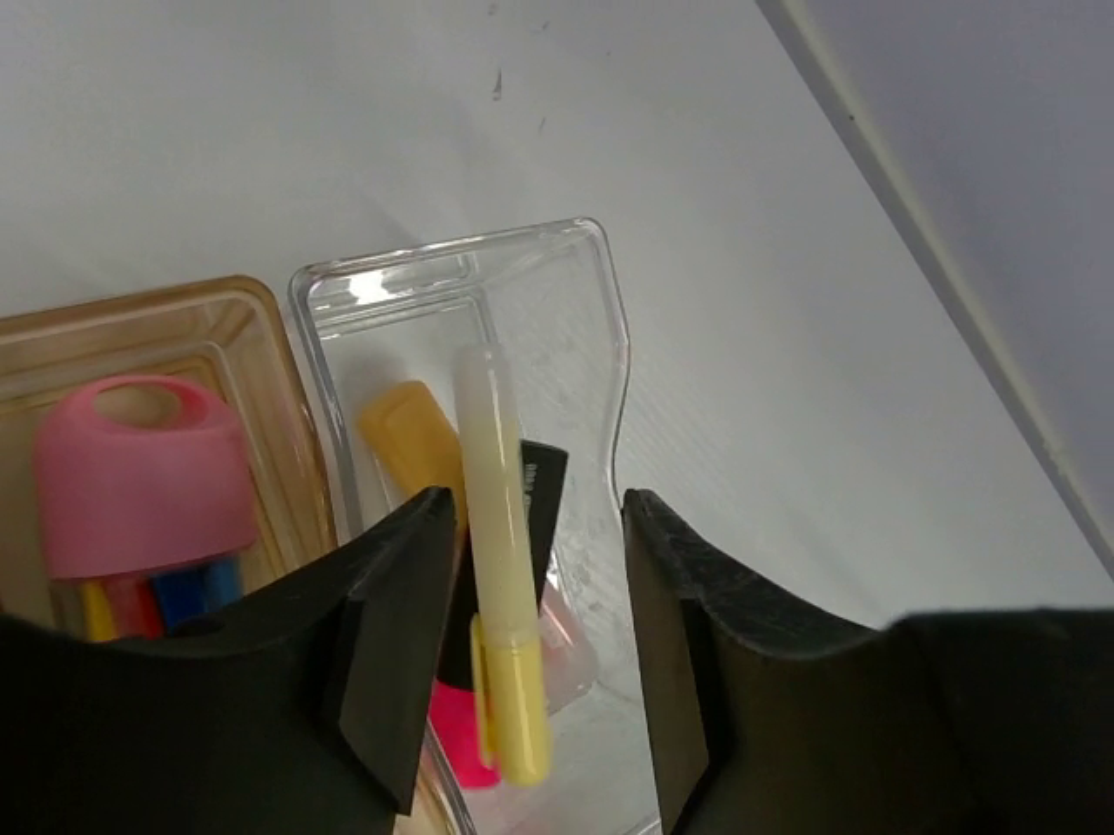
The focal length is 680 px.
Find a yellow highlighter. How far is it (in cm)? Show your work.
Pixel: (516, 743)
Opposite edges: (473, 568), (529, 562)
Size in pixels = √((529 − 473)² + (568 − 562)²) = 56 px
Physical size ≈ 1.4 cm
Distance from the camera = focal length × physical size / size in pixels = 680 × 1.4 / 56 = 17.0 cm
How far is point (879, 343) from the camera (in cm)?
34.1
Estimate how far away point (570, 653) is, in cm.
23.9
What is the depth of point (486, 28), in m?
0.227
